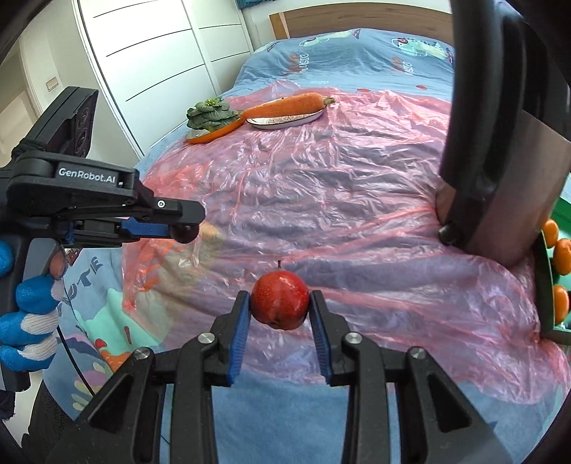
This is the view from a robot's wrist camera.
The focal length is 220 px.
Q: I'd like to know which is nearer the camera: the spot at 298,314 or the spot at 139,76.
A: spot at 298,314
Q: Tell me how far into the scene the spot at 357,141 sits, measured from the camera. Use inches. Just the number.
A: 11.5
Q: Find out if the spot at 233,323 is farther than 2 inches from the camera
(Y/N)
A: Y
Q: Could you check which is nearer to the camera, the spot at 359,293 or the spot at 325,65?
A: spot at 359,293
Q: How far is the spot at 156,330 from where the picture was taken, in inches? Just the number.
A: 7.6
